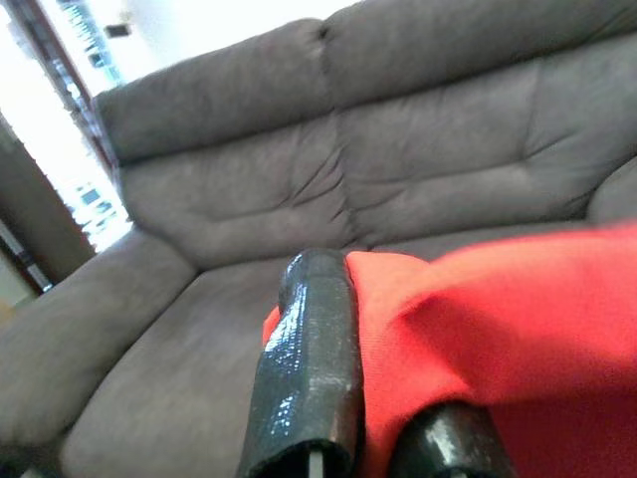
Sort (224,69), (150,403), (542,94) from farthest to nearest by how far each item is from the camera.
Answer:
(224,69) → (542,94) → (150,403)

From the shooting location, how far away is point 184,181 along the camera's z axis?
3.330ft

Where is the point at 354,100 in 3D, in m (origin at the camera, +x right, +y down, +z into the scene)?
(0.070, -0.303, 0.889)

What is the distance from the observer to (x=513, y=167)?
0.82m

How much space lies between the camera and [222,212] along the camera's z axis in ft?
3.28

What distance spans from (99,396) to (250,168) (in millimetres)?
570

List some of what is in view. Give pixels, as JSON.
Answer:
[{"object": "red cloth", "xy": [518, 330]}]

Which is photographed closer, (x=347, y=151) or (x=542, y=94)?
(x=542, y=94)

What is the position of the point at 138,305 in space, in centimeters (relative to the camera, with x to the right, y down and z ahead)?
(-41.5, 15.5, 89.6)

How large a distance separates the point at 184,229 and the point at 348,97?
52.7 cm

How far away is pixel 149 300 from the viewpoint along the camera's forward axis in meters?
0.92

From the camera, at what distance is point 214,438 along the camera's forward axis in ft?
1.98

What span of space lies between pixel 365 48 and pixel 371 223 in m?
0.38

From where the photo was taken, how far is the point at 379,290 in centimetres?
6.8

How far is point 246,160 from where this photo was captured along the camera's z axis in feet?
3.18

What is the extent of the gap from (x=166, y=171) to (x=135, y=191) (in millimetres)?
112

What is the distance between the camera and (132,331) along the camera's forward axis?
863mm

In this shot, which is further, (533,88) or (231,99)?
(231,99)
